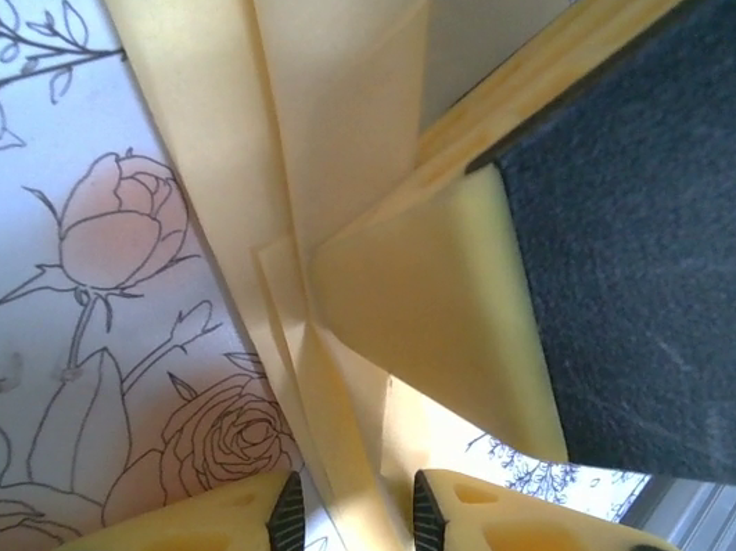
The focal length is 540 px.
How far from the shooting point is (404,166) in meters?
0.091

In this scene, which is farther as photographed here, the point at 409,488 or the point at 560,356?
the point at 409,488

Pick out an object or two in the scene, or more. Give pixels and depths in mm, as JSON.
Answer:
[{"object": "layers", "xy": [343, 87], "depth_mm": 86}]

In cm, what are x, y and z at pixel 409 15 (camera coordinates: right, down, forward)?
(0.7, -4.4, 9.4)

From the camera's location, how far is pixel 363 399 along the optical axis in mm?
96

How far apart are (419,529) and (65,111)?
0.081 meters

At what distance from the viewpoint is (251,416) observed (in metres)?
0.086

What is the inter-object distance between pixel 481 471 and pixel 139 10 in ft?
0.376

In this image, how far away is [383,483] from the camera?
10.4cm

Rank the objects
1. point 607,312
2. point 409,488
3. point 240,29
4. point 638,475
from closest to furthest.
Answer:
point 607,312 < point 240,29 < point 409,488 < point 638,475

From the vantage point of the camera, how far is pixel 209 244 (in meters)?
0.078

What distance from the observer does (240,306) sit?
0.271ft

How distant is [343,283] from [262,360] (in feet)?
0.067

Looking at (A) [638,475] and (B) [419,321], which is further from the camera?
(A) [638,475]

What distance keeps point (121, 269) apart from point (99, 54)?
0.089 feet

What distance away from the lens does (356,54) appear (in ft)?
0.285

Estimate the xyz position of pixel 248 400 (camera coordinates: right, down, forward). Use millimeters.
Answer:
(-19, 20, 86)

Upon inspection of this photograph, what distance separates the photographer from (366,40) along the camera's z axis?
0.289 feet
